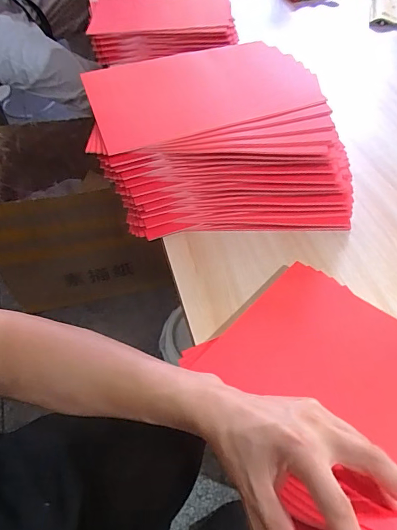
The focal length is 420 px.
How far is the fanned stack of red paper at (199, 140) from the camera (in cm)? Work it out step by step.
Edge pixels: (86, 149), (345, 149)
True size ≈ 36.9 cm
Size in pixels = 345 - 86 = 259 px
Distance from the camera = focal length · true size / size in pixels = 420 · 36.9 / 259 = 59.8 cm
